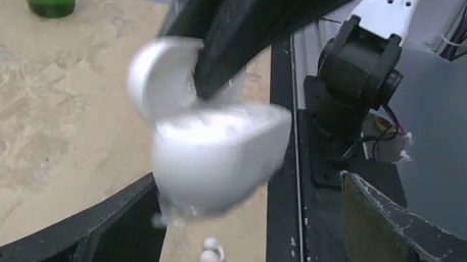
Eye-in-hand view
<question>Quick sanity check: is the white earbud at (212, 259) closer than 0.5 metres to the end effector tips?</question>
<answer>yes</answer>
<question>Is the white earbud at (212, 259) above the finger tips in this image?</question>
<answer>no</answer>
